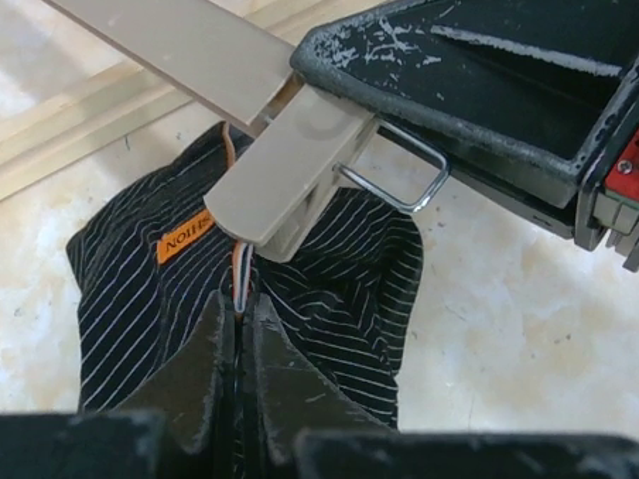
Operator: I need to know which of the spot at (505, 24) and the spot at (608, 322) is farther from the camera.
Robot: spot at (608, 322)
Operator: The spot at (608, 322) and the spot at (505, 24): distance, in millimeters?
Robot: 194
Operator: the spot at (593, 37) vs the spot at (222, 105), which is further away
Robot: spot at (222, 105)
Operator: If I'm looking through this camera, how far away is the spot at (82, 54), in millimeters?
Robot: 319
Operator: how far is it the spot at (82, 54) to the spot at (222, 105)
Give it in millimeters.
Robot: 189
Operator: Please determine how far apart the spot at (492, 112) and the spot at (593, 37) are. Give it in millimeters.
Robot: 26
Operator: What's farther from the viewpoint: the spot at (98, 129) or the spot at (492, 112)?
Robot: spot at (98, 129)
